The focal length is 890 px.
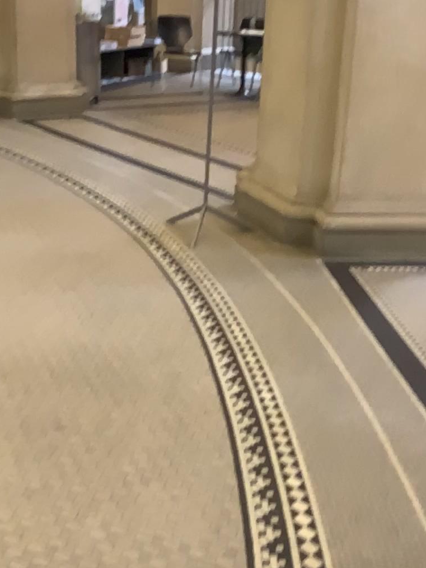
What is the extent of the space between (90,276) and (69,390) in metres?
1.16

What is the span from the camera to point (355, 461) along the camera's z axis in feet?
9.23

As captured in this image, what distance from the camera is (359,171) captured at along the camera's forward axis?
4688mm

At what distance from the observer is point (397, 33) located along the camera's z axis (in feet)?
14.6

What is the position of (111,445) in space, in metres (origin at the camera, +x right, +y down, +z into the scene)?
(-0.32, 0.51, 2.85)

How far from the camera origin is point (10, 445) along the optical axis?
9.25 ft

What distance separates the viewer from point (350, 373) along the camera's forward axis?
342 centimetres

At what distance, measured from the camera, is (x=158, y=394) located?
3.19 metres

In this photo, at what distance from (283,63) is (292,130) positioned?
37cm

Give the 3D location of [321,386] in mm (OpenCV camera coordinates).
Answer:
(404, 380, 3301)

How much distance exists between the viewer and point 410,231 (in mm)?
4783

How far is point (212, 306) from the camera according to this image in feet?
13.1

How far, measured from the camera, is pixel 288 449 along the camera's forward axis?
2.86 meters

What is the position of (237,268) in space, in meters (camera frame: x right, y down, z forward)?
(0.12, -0.08, 4.49)
